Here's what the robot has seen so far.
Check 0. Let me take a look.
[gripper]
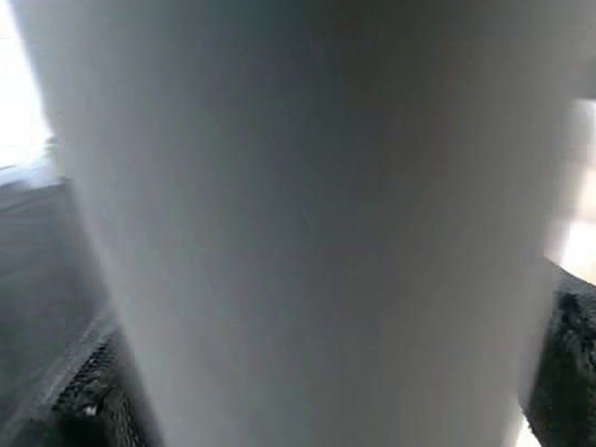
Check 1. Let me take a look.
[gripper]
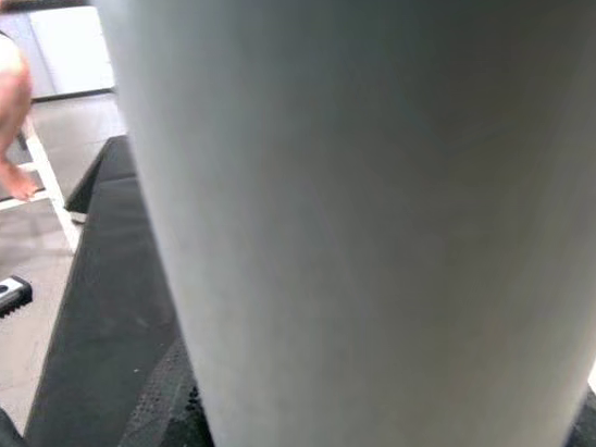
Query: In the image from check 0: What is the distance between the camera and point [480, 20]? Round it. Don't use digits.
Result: Four centimetres.
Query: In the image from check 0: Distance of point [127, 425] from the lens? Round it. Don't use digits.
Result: Seven centimetres.
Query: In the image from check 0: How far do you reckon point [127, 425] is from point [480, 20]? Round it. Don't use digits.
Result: Seven centimetres.
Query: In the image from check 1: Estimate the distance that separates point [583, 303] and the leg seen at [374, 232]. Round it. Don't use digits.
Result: Three centimetres.
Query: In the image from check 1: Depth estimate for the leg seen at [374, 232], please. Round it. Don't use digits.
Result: Five centimetres.
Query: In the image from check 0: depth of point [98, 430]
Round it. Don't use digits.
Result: Six centimetres.
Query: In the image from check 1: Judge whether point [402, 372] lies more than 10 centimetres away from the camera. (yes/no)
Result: No.
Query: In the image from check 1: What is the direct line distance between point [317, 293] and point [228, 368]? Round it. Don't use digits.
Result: Two centimetres.
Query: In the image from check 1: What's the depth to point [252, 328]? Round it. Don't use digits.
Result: Six centimetres.
